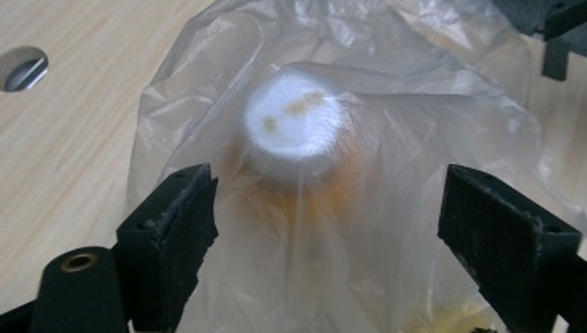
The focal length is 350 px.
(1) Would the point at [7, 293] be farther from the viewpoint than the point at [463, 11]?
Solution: No
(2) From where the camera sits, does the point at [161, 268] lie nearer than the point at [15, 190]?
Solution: Yes
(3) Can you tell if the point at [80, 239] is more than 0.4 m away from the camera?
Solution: No
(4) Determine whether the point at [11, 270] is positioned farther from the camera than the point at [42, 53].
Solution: No
